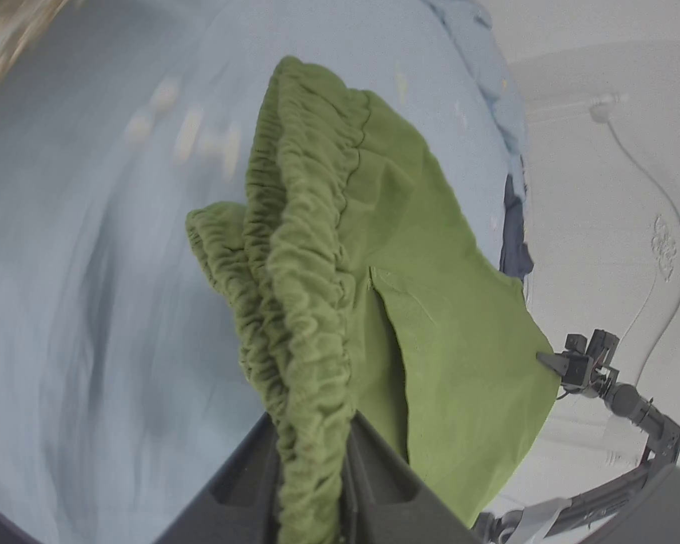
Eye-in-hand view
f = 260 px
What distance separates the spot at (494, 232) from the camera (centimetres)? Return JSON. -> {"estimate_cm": 49.6}
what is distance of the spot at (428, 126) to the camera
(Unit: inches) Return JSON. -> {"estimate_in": 10.5}
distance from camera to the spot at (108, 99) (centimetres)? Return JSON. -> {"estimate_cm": 6.5}
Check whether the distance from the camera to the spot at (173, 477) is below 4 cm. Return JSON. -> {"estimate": false}
